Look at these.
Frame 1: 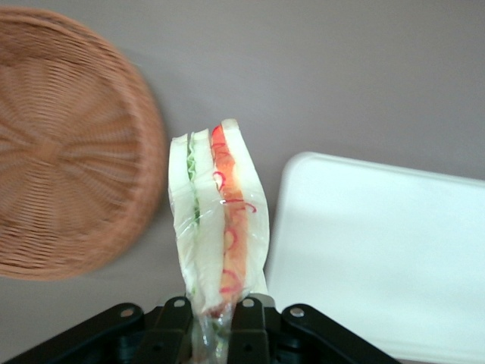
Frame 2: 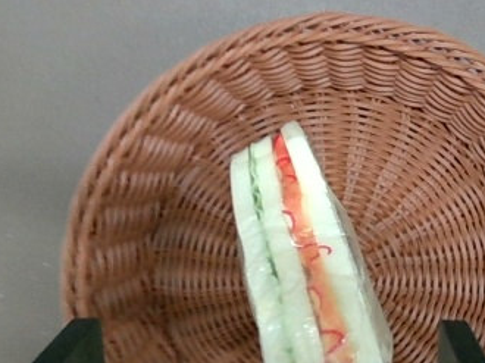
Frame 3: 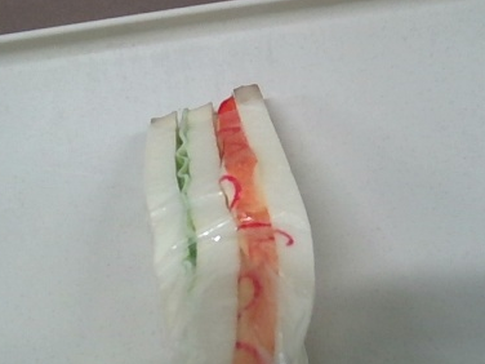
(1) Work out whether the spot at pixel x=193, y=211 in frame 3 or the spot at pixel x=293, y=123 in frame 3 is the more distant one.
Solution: the spot at pixel x=293, y=123 in frame 3
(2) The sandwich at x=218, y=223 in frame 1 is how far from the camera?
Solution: 6 inches
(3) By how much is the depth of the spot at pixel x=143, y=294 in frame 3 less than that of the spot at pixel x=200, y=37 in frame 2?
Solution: 5 inches
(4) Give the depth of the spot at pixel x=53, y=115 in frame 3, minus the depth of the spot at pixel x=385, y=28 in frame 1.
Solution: -5 inches
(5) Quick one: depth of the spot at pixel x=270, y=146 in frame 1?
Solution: 15 inches
